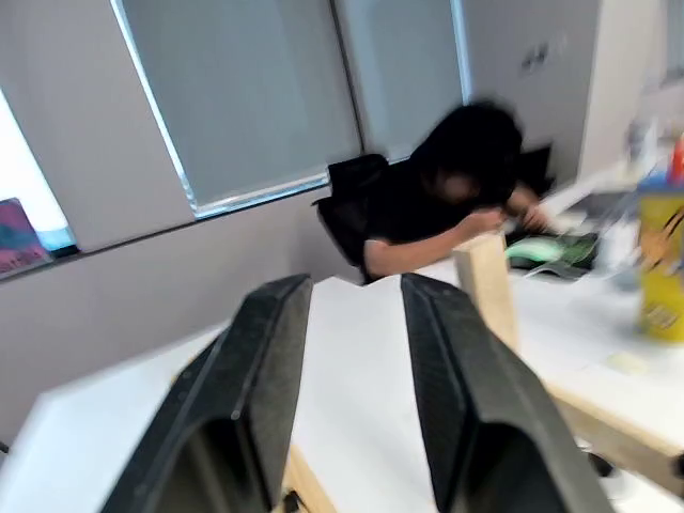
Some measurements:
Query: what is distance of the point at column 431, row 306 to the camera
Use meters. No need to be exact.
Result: 0.07 meters.
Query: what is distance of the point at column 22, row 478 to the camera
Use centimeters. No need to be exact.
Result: 44 centimeters.
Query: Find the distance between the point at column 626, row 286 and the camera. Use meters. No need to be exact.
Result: 0.55 meters.
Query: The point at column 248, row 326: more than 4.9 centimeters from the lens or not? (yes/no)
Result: Yes.
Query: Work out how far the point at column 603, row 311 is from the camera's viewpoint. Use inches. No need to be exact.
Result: 20 inches.
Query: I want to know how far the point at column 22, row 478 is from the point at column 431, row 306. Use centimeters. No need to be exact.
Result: 66 centimeters.
